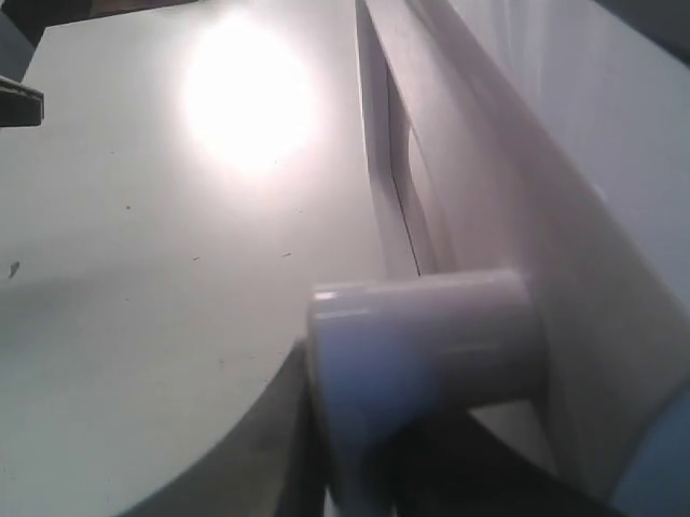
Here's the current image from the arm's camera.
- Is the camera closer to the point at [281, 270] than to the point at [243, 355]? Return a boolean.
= false
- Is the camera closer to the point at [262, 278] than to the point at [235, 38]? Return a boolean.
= true
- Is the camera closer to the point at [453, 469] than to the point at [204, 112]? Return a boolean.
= true
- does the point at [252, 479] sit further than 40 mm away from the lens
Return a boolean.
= true
